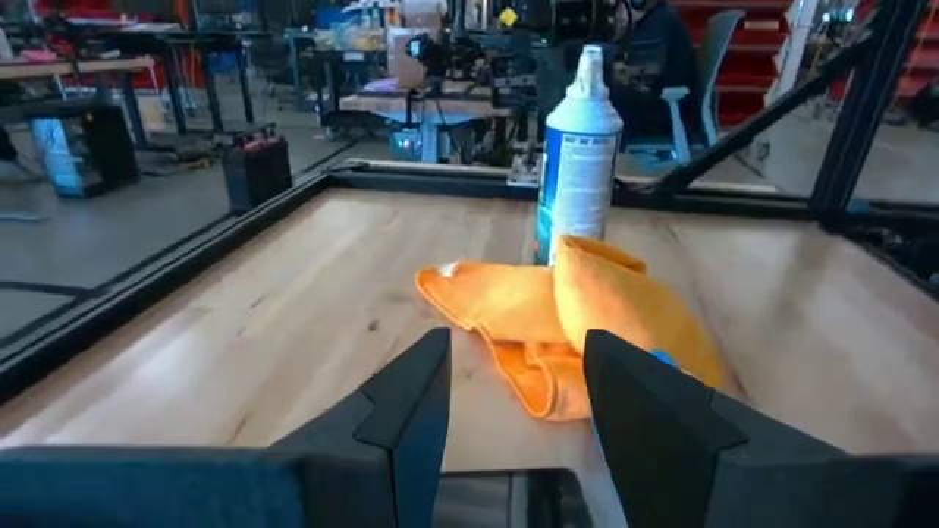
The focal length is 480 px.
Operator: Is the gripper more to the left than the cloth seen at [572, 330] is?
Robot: Yep
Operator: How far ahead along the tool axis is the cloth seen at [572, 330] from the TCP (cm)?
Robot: Approx. 20.8 cm
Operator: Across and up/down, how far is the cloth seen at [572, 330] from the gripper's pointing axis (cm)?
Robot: 6.1 cm right and 10.3 cm down
